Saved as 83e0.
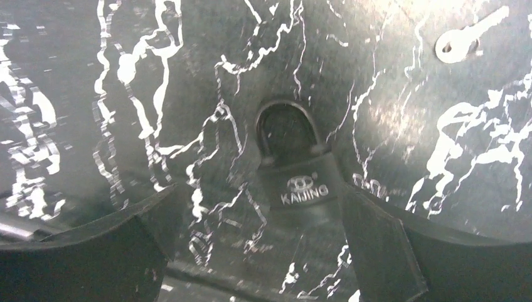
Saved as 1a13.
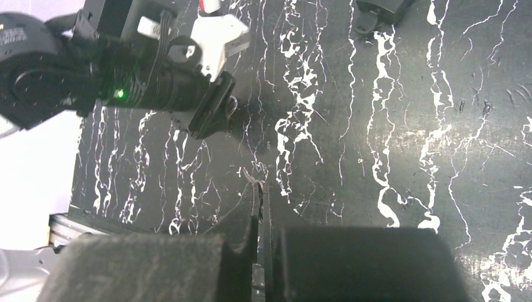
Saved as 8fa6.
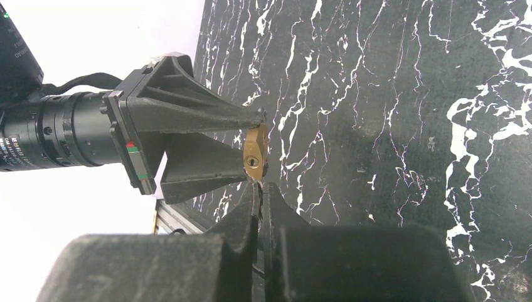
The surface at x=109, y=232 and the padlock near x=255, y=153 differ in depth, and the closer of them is the padlock near x=255, y=153.
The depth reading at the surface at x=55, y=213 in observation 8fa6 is 57.7 centimetres.
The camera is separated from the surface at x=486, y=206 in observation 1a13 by 27.4 centimetres.
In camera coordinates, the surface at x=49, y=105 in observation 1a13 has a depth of 22.1 centimetres.
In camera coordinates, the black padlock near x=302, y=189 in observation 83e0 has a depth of 17.4 centimetres.
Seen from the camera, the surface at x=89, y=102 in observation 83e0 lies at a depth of 20.6 centimetres.
